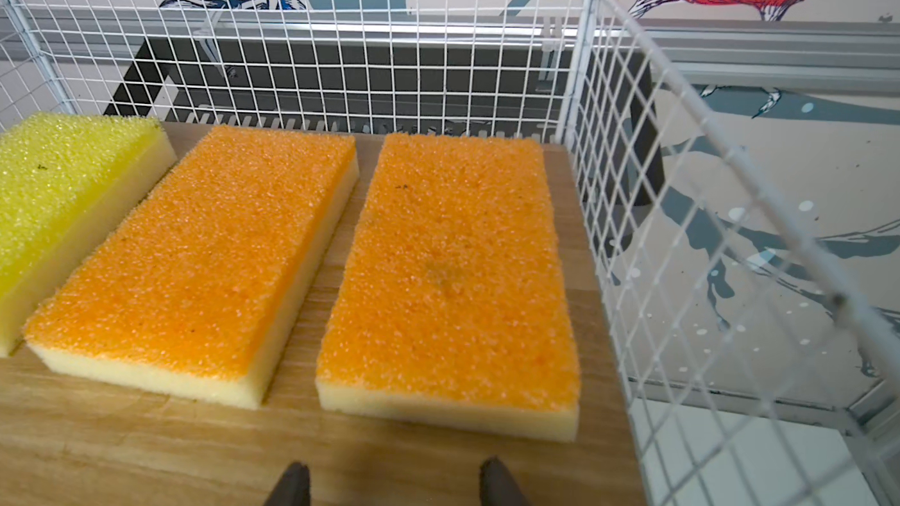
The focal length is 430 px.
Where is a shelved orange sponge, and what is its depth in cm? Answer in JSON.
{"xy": [449, 344], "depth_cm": 11.6}
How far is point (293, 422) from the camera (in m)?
0.12
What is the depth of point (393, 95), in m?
0.35
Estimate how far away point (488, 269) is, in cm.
13.4
